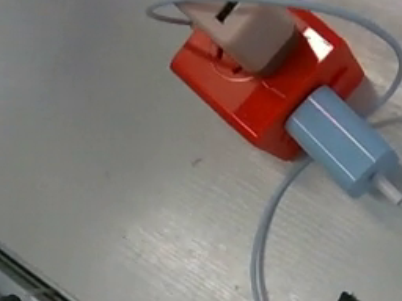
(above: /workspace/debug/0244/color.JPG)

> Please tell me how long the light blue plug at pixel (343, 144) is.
about 1.8 inches
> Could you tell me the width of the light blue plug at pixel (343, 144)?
about 1.0 inches
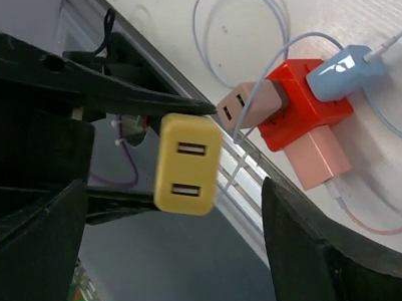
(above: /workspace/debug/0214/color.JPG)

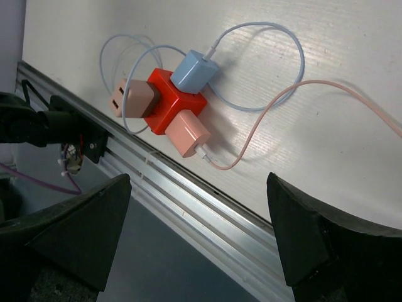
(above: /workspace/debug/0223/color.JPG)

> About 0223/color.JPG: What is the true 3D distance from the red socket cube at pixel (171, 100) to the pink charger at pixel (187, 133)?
about 1.7 inches
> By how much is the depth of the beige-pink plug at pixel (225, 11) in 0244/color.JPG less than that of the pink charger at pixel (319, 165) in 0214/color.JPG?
3.6 inches
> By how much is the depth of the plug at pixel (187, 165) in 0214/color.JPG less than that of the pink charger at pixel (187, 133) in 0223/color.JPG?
4.4 inches
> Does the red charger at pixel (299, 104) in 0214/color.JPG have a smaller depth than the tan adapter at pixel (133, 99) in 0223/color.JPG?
no
